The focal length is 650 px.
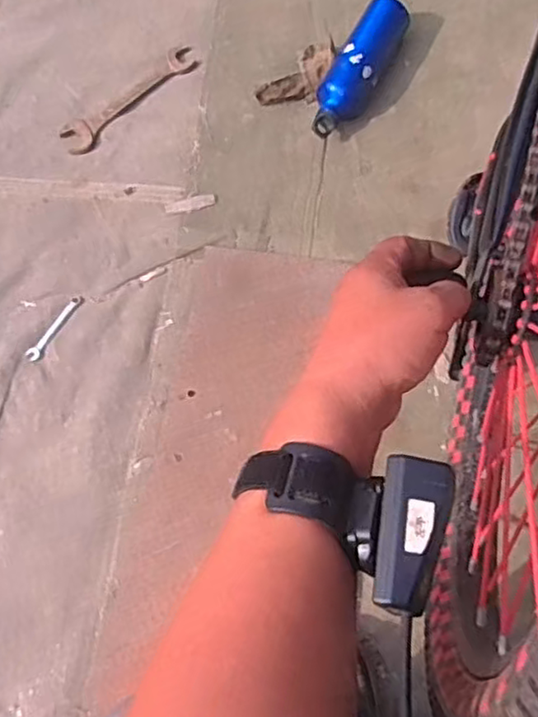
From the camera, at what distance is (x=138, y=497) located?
82.8 centimetres

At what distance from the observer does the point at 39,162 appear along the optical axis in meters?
1.005

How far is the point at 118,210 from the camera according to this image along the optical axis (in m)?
0.967

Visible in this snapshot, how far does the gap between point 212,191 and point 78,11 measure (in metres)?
0.445

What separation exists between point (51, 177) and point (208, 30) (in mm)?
361

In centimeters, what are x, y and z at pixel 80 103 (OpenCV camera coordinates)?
(-30.3, -40.9, 103.4)

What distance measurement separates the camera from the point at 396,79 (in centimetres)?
99.2

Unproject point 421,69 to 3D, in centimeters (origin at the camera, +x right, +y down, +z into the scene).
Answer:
(23.8, -45.1, 100.5)

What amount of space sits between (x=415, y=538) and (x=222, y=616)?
9.3 centimetres

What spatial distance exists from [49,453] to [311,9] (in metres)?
0.809

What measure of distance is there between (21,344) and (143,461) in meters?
0.250

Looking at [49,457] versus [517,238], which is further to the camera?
[49,457]

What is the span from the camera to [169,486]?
0.825 meters

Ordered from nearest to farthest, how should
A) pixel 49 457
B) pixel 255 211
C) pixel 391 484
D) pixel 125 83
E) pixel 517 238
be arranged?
1. pixel 391 484
2. pixel 517 238
3. pixel 49 457
4. pixel 255 211
5. pixel 125 83

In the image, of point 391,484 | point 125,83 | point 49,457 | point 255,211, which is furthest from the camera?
point 125,83

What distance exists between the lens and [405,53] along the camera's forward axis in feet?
3.311

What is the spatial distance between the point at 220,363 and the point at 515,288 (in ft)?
1.693

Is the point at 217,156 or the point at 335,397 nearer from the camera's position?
the point at 335,397

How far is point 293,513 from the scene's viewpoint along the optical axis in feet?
0.976

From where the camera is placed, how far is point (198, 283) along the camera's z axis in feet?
2.971

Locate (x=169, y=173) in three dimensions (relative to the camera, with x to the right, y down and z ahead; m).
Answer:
(-0.151, -0.280, 0.980)

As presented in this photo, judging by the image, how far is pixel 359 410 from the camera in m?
0.334

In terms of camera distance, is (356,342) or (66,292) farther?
(66,292)
